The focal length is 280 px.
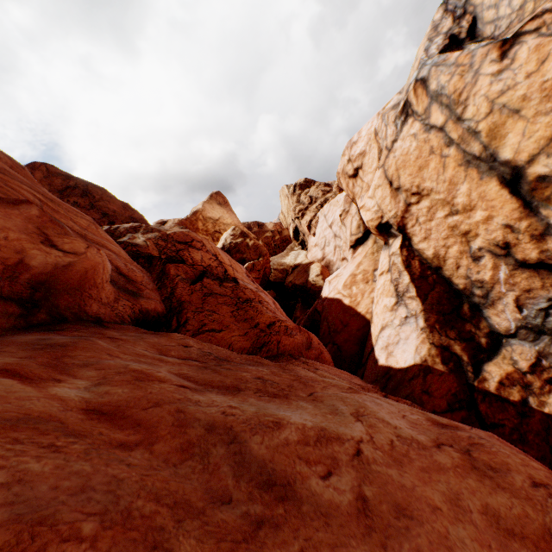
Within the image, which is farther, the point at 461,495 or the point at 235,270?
the point at 235,270

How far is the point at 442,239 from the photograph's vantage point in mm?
14555

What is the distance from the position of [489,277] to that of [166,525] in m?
15.8

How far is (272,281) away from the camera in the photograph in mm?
47750

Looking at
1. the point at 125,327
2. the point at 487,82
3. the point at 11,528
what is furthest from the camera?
the point at 487,82

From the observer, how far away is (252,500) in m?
3.17

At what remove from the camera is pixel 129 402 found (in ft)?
13.3

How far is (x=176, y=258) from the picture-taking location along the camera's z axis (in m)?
18.8

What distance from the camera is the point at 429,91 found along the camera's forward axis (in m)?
13.0

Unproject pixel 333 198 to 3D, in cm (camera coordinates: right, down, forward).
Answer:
(931, -1253, 4481)

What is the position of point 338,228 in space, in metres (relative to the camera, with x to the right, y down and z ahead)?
(8.84, -6.76, 39.00)

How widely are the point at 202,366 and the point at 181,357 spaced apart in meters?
0.72

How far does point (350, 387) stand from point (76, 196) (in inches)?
1505

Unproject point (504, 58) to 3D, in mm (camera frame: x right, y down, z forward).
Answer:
(8731, -8334, 10562)

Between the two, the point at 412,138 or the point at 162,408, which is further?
the point at 412,138

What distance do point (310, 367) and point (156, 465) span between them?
9562mm

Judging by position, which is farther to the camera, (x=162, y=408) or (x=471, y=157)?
(x=471, y=157)

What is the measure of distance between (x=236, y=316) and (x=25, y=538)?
13795 mm

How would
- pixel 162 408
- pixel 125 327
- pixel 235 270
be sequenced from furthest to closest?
1. pixel 235 270
2. pixel 125 327
3. pixel 162 408

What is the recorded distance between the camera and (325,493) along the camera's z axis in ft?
11.4

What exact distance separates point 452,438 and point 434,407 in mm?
6271

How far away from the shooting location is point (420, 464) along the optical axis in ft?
15.4

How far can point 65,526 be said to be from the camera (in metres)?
2.15
